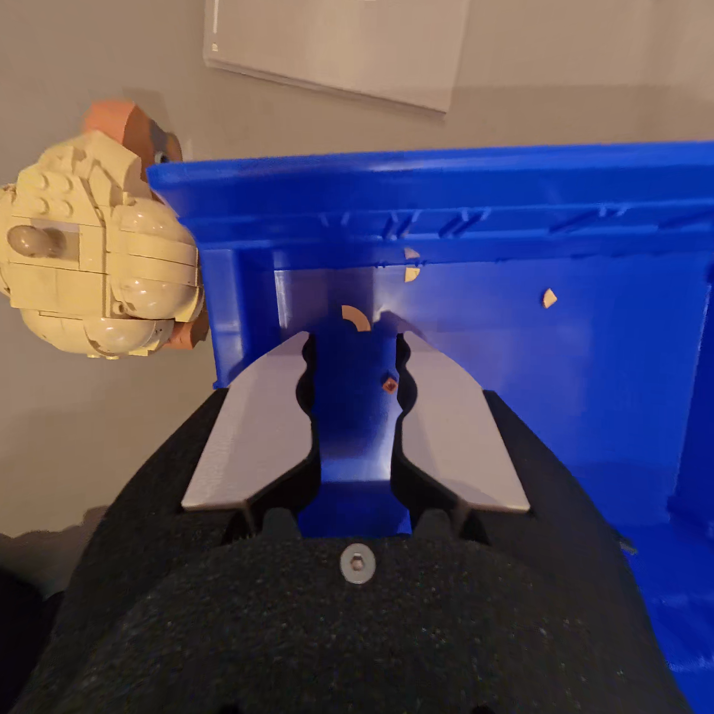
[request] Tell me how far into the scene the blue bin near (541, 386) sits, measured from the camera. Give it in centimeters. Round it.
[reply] 19
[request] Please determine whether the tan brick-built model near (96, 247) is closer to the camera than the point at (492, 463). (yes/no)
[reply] No.
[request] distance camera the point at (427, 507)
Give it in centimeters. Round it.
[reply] 7
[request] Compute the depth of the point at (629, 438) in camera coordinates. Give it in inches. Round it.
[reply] 8
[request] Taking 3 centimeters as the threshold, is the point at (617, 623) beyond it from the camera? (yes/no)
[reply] Yes.
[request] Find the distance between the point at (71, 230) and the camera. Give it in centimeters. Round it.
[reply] 11
